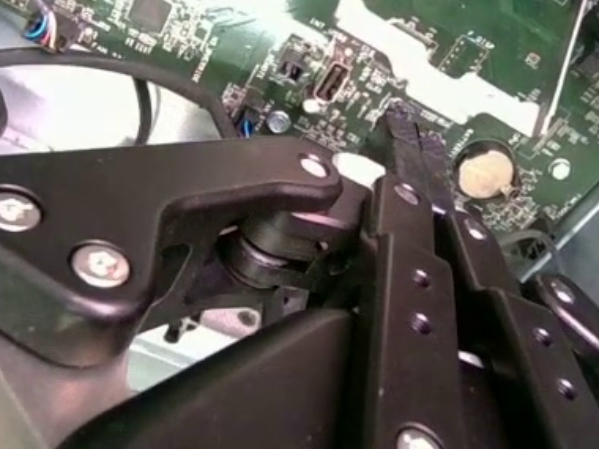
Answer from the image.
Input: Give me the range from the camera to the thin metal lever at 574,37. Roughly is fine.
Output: 19 cm
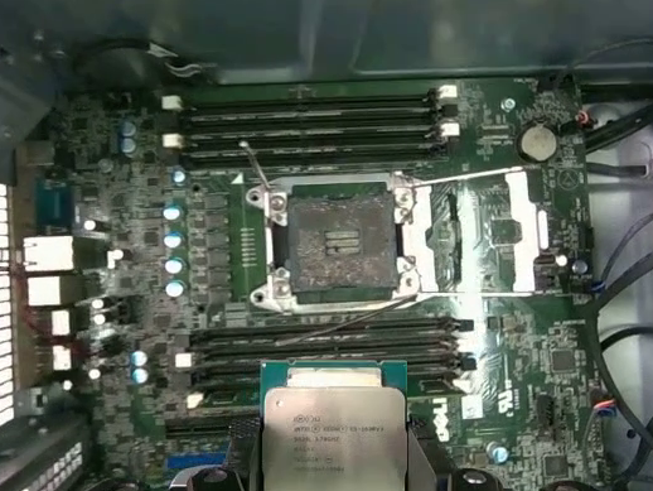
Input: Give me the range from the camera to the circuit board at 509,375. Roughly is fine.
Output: 29 cm
